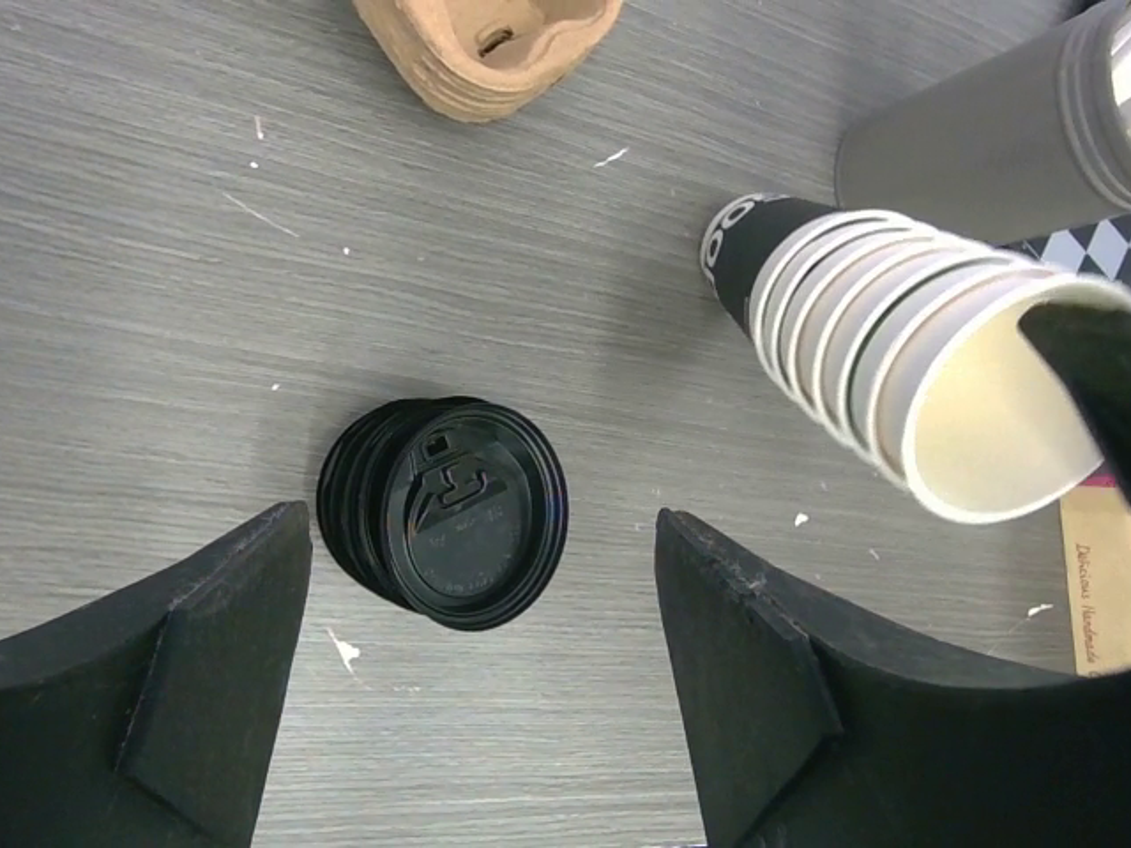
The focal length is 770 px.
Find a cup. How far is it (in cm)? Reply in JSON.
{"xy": [985, 433], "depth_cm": 28.1}
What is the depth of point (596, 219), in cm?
41.5
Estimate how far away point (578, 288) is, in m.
0.409
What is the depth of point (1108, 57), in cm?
33.7
